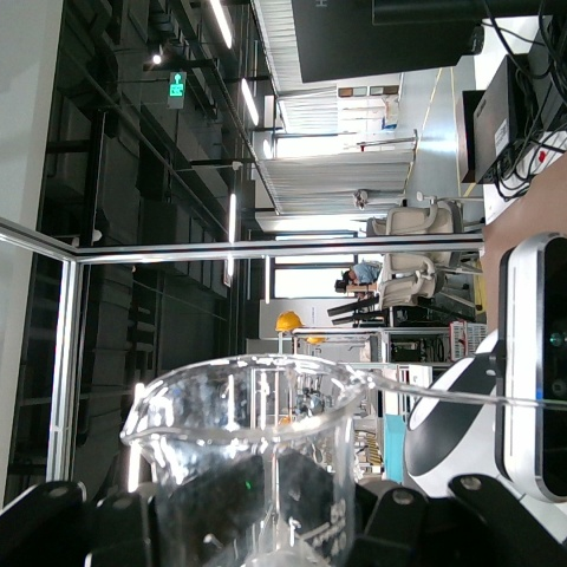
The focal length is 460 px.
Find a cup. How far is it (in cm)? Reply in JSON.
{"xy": [243, 436], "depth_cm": 9.9}
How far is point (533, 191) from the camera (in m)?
0.877
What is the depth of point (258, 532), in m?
0.096
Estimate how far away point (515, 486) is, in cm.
19.6
